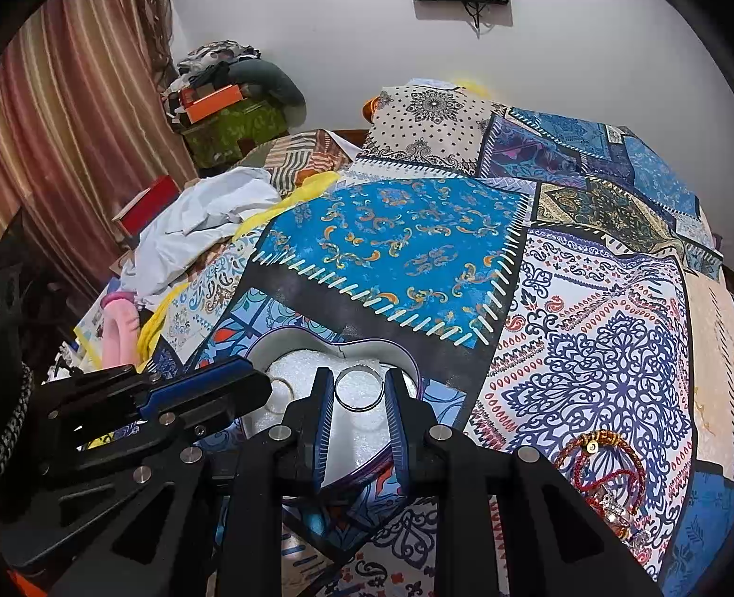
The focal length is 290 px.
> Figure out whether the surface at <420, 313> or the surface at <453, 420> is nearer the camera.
surface at <453, 420>
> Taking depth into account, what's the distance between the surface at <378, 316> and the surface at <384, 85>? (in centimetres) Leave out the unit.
141.0
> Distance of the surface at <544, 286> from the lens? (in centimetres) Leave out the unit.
19.4
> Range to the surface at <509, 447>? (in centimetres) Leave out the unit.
10.9
